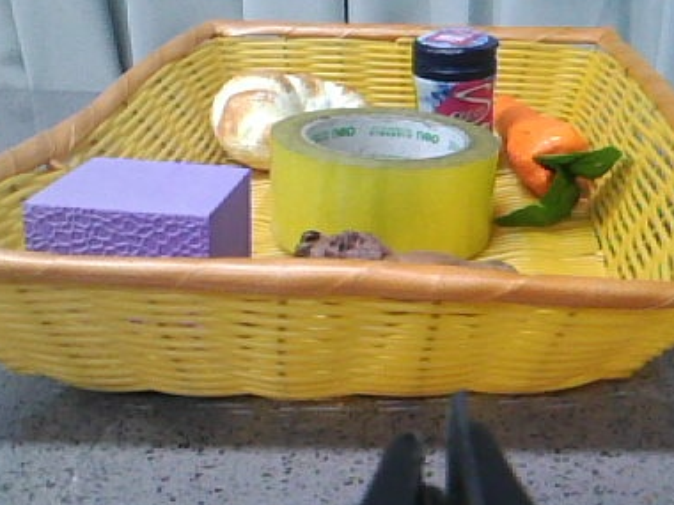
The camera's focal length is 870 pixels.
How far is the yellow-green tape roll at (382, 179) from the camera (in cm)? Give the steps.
True size ≈ 10.4 cm
Opposite edges: (271, 178), (496, 185)
Apparent size = √((496 - 271)² + (185 - 178)²) = 225 px
Distance from the camera = focal length × true size / apparent size = 870 × 10.4 / 225 = 40.2 cm
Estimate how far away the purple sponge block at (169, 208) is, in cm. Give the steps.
True size ≈ 7.5 cm
Opposite edges: (25, 205), (249, 210)
Apparent size = √((249 - 25)² + (210 - 205)²) = 224 px
Distance from the camera = focal length × true size / apparent size = 870 × 7.5 / 224 = 29.1 cm
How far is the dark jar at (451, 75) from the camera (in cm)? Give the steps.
True size ≈ 4.5 cm
Opposite edges: (414, 73), (495, 78)
Apparent size = √((495 - 414)² + (78 - 73)²) = 81 px
Distance from the camera = focal length × true size / apparent size = 870 × 4.5 / 81 = 48.3 cm
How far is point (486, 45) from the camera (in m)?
0.478
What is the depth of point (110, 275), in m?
0.246
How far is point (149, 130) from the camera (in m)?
0.481
